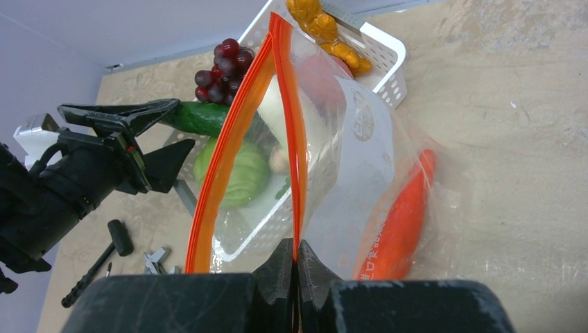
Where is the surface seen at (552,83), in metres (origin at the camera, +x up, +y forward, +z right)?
(0.087, 0.297, 0.253)

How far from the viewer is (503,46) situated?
0.33 metres

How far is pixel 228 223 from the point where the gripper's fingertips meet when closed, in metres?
0.24

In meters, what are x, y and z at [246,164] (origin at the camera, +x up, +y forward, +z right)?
(0.008, 0.374, -0.065)

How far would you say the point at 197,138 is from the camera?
422mm

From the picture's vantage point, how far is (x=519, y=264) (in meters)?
0.28

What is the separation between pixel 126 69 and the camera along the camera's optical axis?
0.68 metres

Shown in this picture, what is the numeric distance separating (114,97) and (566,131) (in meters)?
0.79

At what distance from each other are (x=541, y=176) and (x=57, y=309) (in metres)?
0.84

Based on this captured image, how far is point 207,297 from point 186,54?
643 mm

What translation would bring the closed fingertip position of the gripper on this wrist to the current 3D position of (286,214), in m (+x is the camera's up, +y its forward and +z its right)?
(-0.013, 0.193, -0.012)

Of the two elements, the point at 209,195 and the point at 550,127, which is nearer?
the point at 209,195

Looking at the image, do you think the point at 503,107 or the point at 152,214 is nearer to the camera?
the point at 503,107

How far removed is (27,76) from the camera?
0.61m

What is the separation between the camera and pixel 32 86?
62.1cm

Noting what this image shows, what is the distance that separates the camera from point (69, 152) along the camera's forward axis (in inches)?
12.57

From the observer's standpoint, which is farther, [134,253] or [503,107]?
[134,253]

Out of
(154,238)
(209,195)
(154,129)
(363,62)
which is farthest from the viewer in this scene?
(154,129)

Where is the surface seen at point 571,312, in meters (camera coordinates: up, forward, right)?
(-0.122, 0.256, 0.233)

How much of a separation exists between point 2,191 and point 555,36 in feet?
1.71

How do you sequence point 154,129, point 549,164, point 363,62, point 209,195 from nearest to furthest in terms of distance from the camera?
point 209,195
point 549,164
point 363,62
point 154,129

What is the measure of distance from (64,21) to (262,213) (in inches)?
21.97

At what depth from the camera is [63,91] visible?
0.67 m

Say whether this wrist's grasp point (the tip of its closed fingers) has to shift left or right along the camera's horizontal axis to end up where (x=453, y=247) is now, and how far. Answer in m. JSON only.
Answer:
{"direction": "right", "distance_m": 0.161}

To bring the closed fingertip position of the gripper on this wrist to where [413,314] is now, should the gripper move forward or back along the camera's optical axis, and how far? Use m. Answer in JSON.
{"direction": "back", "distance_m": 0.115}

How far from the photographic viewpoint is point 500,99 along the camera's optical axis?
0.32 meters

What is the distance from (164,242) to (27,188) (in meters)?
0.28
